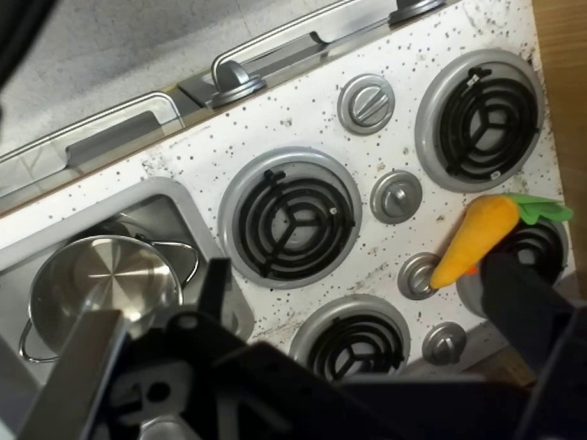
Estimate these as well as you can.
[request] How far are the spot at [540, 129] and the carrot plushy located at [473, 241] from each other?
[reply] Around 5.0 inches.
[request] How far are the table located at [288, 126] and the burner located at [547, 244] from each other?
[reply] Around 11.8 inches.
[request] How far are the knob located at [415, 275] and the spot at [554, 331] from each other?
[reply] Around 15.4 inches.
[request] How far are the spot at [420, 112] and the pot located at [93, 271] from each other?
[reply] Around 13.8 inches.
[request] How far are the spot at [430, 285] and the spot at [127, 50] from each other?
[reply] Around 28.9 inches.
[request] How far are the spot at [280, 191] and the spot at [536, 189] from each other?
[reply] Around 11.1 inches.
